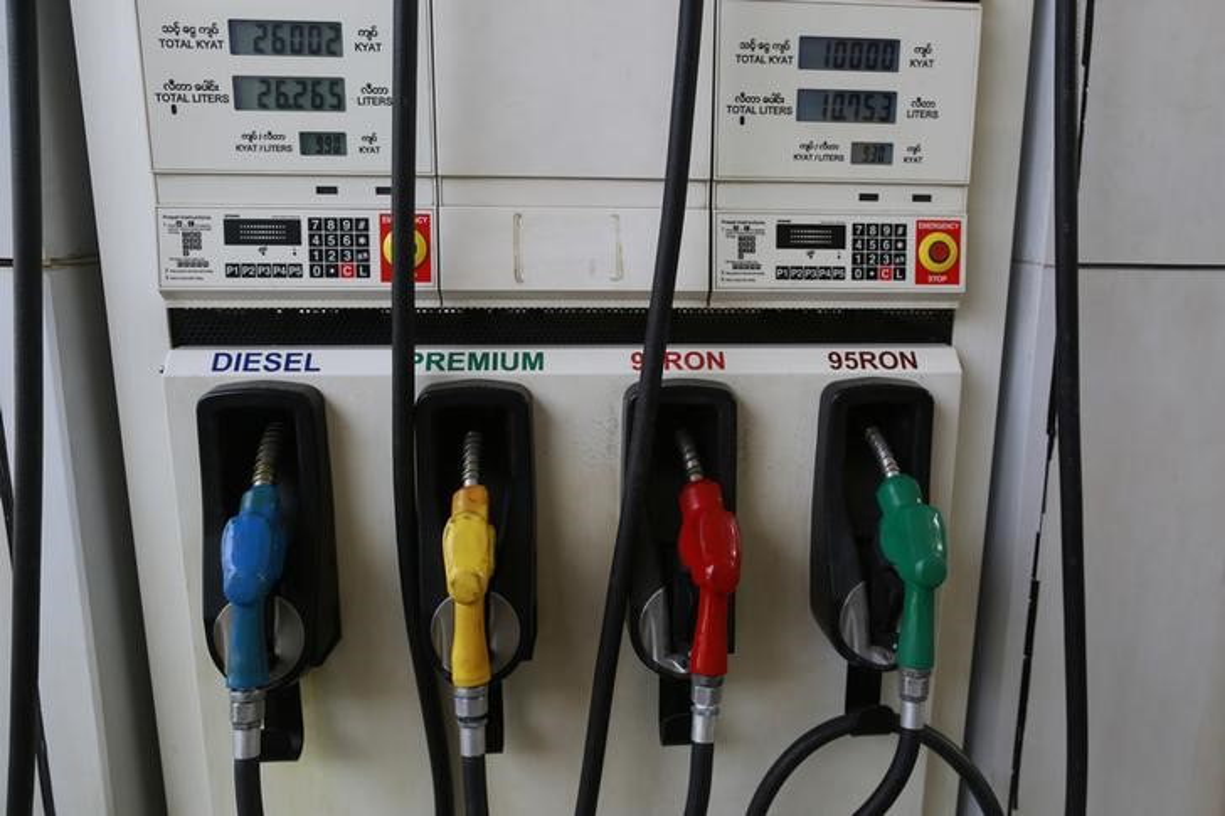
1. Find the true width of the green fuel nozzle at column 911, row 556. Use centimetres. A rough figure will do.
7 centimeters.
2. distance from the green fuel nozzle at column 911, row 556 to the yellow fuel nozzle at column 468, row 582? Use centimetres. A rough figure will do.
48 centimeters.
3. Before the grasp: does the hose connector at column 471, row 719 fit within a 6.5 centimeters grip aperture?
Yes.
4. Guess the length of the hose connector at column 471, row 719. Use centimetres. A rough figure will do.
7 centimeters.
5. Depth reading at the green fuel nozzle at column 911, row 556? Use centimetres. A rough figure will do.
129 centimeters.
